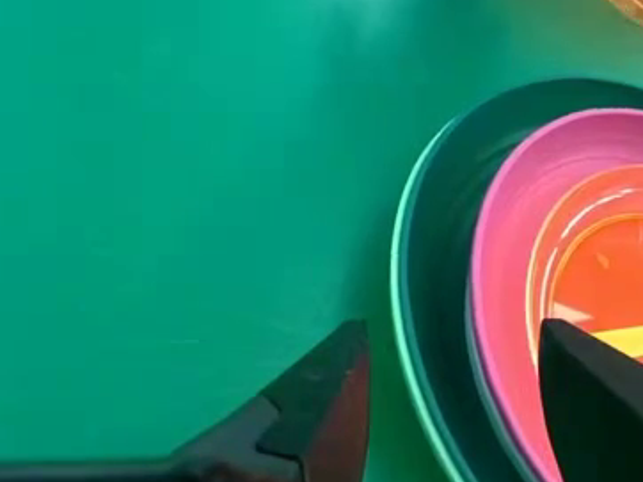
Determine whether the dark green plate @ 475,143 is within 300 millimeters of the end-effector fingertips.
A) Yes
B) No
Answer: A
